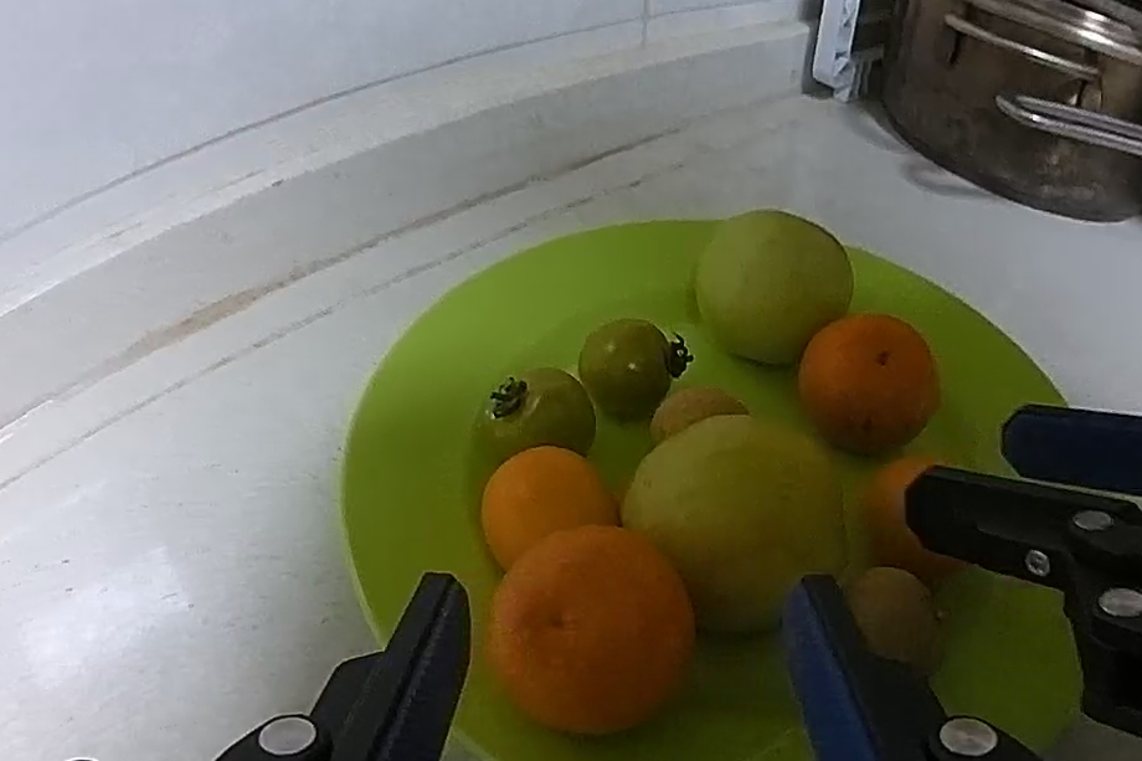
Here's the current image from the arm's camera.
Question: Does the width of the large orange at [590, 632] exceed 0.02 metres? (Y/N)
Answer: Y

Question: If I'm looking through this camera, how far away is the large orange at [590, 632], in m?
Answer: 0.133 metres

